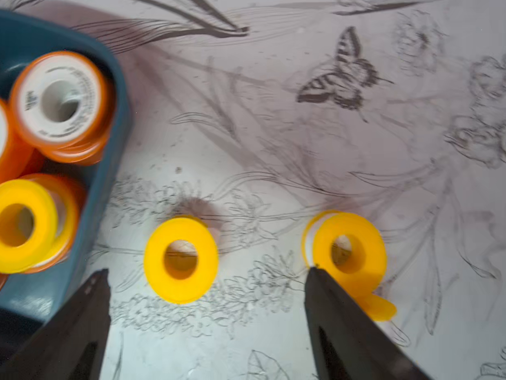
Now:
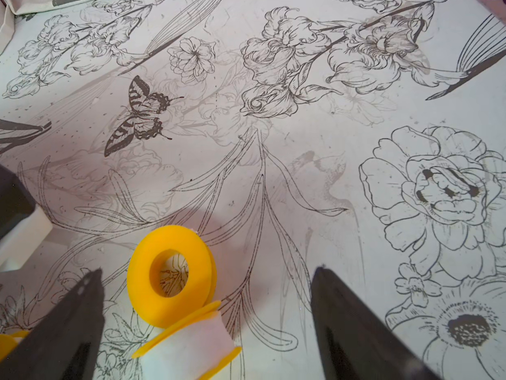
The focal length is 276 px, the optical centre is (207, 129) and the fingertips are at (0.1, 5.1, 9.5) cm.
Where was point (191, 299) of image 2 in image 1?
[361, 284]
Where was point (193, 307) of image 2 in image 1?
[361, 290]
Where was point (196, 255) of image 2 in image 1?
[376, 254]
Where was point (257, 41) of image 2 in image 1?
[494, 64]
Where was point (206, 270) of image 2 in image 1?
[380, 267]
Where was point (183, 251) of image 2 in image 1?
[365, 244]
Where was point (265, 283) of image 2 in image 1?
[403, 293]
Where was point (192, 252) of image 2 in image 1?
[373, 250]
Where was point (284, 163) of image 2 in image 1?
[462, 209]
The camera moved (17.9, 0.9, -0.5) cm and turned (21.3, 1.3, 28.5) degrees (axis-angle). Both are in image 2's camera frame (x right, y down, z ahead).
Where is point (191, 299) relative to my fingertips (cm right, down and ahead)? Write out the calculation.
In image 1: (361, 284)
Lens distortion: small
Without the rotation = (361, 284) rotated by (-21.3, -1.3, -28.5) degrees = (490, 319)
Parallax in x = 490 - 191 = 299 px
Pixels from centre = 490 - 207 = 283 px
Depth = (focal length * move right - pixels from centre * move ahead) / parallax = (276 * 17.9 - 283 * (-0.5)) / 299 = (4940.4 - (-141.5)) / 299 = 5081.9 / 299 = 17.0 cm
Right of the camera ≈ -1.0 cm
Down from the camera ≈ 9.8 cm
Offset = (right, down, depth) - fingertips = (-1.0, 9.8, 17.0) - (0.1, 5.1, 9.5) = (-1.1, 4.7, 7.5) cm
Between the fingers? no
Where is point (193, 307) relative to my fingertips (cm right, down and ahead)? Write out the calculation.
In image 1: (361, 290)
Lens distortion: small
Without the rotation = (361, 290) rotated by (-21.3, -1.3, -28.5) degrees = (496, 327)
Parallax in x = 496 - 193 = 303 px
Pixels from centre = 496 - 207 = 289 px
Depth = (focal length * move right - pixels from centre * move ahead) / parallax = (276 * 17.9 - 289 * (-0.5)) / 303 = (4940.4 - (-144.5)) / 303 = 5084.9 / 303 = 16.8 cm
Right of the camera ≈ -0.8 cm
Down from the camera ≈ 10.1 cm
Offset = (right, down, depth) - fingertips = (-0.8, 10.1, 16.8) - (0.1, 5.1, 9.5) = (-0.9, 5.0, 7.3) cm
Between the fingers? no
